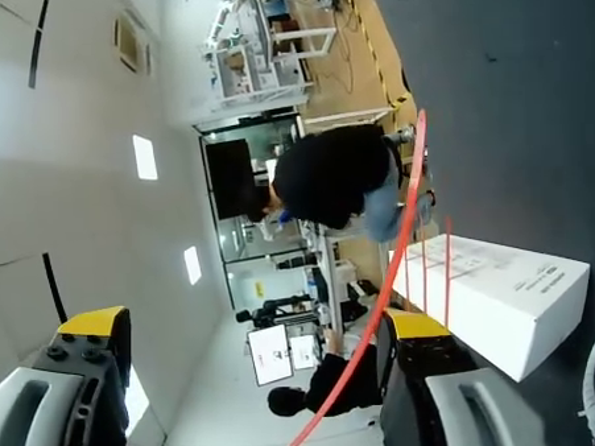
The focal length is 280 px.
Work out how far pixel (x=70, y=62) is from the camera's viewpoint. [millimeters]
Estimated at 1596 millimeters.

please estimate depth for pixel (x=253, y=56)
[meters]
It's about 3.963 meters away.

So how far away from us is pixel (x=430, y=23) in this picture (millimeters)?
Roughly 282 millimeters.

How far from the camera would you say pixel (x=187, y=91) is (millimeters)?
Around 4223 millimeters.

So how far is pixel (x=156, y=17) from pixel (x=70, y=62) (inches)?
122.0 inches

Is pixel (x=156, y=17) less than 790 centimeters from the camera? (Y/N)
Y

